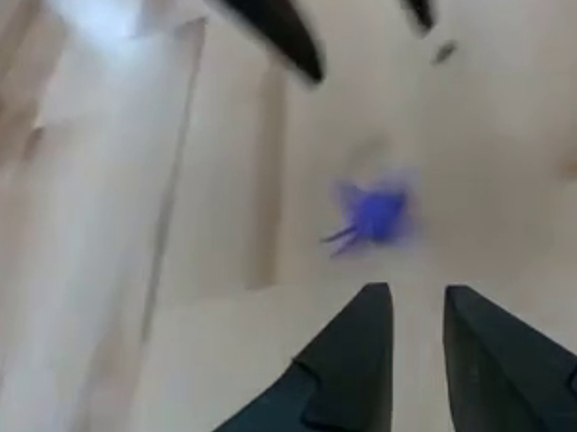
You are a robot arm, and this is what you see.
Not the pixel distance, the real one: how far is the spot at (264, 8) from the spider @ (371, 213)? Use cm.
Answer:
6.7 cm
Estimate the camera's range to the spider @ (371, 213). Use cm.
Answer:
18.7 cm
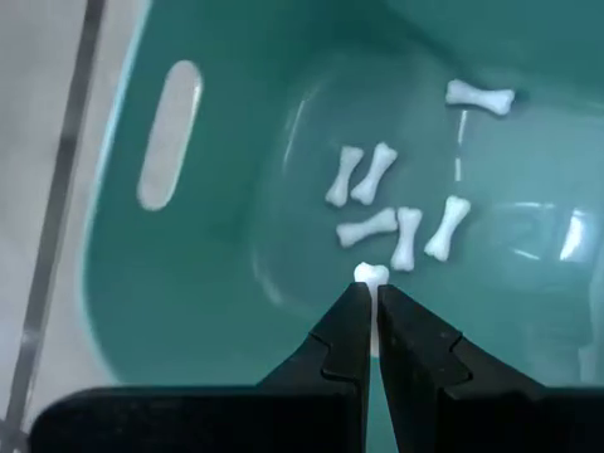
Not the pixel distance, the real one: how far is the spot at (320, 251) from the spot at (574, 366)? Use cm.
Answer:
10.5 cm
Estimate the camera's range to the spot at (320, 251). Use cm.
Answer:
17.3 cm
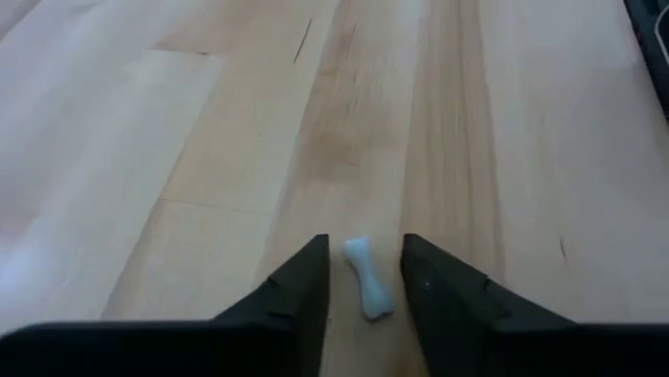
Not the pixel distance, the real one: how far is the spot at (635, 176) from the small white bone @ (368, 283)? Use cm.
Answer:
8.2 cm
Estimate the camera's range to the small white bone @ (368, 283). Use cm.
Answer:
8.9 cm
